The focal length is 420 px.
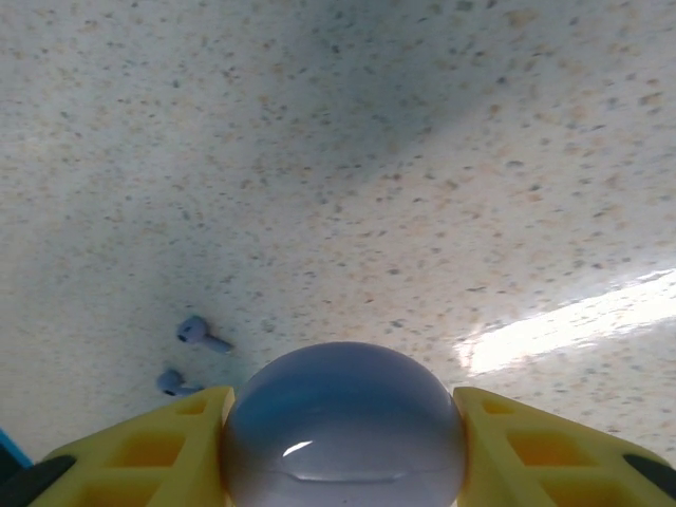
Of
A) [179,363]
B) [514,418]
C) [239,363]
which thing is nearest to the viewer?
[514,418]

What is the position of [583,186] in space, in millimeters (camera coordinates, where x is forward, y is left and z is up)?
(134, -80, 23)

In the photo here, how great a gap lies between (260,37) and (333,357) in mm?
131

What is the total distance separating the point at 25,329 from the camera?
1.106ft

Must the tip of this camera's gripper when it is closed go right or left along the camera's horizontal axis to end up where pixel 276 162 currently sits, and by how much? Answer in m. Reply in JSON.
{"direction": "left", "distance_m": 0.028}

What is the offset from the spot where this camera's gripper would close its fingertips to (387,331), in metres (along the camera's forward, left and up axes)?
(0.097, -0.020, 0.001)

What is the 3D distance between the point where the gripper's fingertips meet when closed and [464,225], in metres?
0.090

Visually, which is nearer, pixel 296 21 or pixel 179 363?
pixel 296 21

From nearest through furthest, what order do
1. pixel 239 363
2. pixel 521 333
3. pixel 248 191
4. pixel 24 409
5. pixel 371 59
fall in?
1. pixel 371 59
2. pixel 521 333
3. pixel 248 191
4. pixel 239 363
5. pixel 24 409

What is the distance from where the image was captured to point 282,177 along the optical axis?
178 millimetres

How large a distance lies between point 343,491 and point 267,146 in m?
0.137

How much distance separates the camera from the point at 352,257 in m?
0.181

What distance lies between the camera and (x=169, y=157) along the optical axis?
198 mm

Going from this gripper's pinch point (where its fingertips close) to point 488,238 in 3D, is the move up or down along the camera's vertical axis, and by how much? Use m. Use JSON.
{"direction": "up", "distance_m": 0.042}

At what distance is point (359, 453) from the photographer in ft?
0.237

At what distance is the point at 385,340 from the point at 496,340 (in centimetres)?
5.0

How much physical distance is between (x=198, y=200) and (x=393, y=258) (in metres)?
0.100

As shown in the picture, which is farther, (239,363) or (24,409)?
(24,409)

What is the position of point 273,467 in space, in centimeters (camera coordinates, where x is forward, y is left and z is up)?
(7.3, 1.2, -3.7)

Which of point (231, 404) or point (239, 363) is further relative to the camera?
point (239, 363)

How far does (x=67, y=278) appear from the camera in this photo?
28.0 centimetres

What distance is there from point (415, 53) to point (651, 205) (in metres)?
0.089

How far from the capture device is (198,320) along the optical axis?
237mm

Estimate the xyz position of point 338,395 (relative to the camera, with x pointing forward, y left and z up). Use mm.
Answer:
(73, 0, -24)

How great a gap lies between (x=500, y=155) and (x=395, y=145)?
1.45 inches

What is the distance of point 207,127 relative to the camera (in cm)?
18.2

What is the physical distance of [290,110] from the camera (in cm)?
16.3
